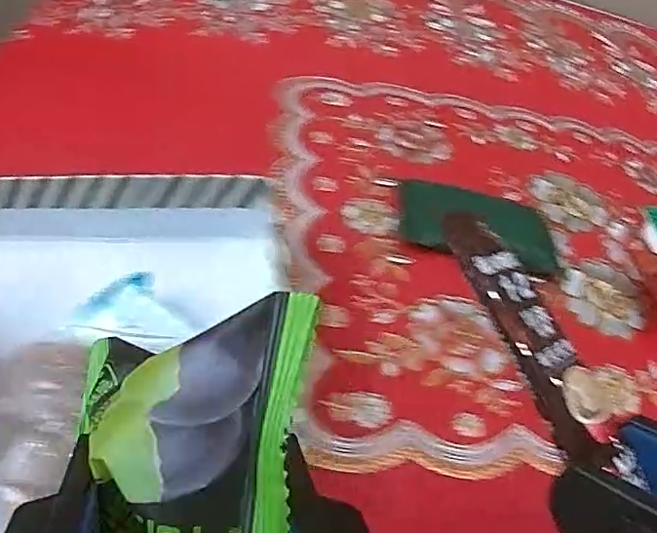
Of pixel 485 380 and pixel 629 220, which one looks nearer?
pixel 485 380

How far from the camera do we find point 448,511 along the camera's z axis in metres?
0.215

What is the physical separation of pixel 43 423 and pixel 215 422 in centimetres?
9.5

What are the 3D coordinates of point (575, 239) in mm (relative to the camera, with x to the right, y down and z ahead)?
(151, -18, 341)

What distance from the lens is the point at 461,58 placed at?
18.65 inches

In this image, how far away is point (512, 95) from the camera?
445 mm

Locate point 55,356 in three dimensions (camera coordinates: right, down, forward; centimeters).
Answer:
(-8.8, 2.9, 17.8)

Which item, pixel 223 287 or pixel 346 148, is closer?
pixel 223 287

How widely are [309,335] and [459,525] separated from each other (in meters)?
0.150

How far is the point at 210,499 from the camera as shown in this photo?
91 millimetres

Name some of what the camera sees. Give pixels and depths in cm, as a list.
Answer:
- green snack packet [201,439]: 9.3 cm

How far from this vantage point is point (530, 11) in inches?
23.58

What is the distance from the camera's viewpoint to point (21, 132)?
12.75 inches

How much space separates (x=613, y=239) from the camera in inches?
13.77

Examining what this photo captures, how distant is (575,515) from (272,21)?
438 mm

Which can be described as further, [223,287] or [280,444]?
[223,287]

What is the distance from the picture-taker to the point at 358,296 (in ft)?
0.910

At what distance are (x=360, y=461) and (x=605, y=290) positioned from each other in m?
0.184
